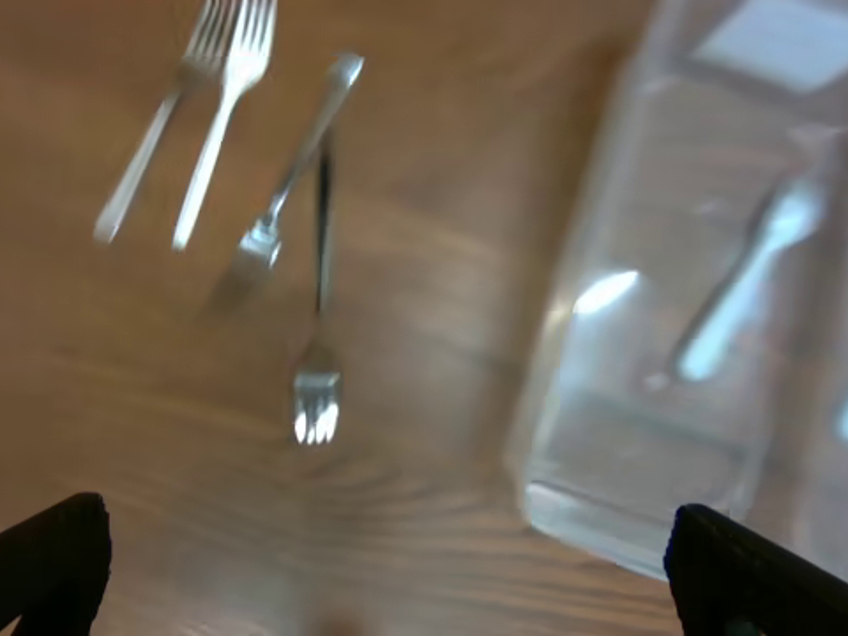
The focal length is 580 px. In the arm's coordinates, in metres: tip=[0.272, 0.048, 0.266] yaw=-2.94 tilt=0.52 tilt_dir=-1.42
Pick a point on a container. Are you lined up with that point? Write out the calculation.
Container: pixel (741, 377)
Where the gripper would land: (377, 400)
Offset right in the image ≈ 0.240 m
Offset up in the image ≈ 0.017 m
Image right, in the arm's axes = (cos(yaw), sin(yaw)) = (cos(-2.94), sin(-2.94)) = (-0.980, -0.200)
Image up, in the arm's axes = (-sin(yaw), cos(yaw)) = (0.200, -0.980)
Move = offset right * image right + offset up * image up = 0.240 * (-0.980, -0.200) + 0.017 * (0.200, -0.980) = (-0.232, -0.065) m
Goal = tip + move = (0.272, 0.048) + (-0.232, -0.065) = (0.040, -0.017) m
Distance to move = sqrt((-0.232)^2 + (-0.065)^2) = 0.241 m
Lined up (within 0.02 m)? 0.241 >= 0.02, so no
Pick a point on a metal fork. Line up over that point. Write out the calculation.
Metal fork: pixel (251, 43)
Where the gripper would land: (377, 400)
Offset right in the image ≈ -0.088 m
Offset up in the image ≈ 0.235 m
Image right, in the arm's axes = (cos(yaw), sin(yaw)) = (cos(-2.94), sin(-2.94)) = (-0.980, -0.200)
Image up, in the arm's axes = (-sin(yaw), cos(yaw)) = (0.200, -0.980)
Move = offset right * image right + offset up * image up = -0.088 * (-0.980, -0.200) + 0.235 * (0.200, -0.980) = (0.133, -0.213) m
Goal = tip + move = (0.272, 0.048) + (0.133, -0.213) = (0.405, -0.165) m
Distance to move = sqrt(0.133^2 + (-0.213)^2) = 0.251 m
Lined up before the move (within 0.02 m)? 0.251 >= 0.02, so no
